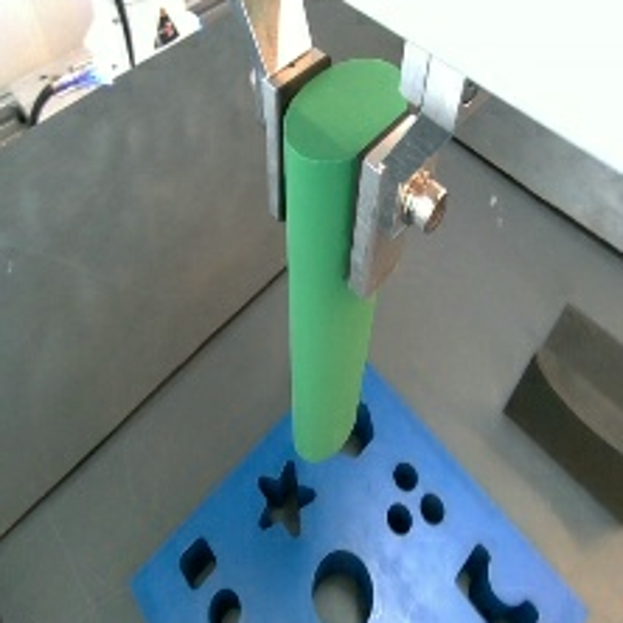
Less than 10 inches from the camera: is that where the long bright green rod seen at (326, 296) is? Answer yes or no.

Yes.

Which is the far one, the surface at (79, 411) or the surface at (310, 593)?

surface at (79, 411)

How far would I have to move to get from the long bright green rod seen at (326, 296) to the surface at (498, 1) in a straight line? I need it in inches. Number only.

3.6

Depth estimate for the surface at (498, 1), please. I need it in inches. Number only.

2.8

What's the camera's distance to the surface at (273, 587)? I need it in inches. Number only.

12.2

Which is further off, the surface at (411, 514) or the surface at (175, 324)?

surface at (175, 324)

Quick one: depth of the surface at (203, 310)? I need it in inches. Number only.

18.1

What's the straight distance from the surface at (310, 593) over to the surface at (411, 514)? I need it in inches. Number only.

3.5

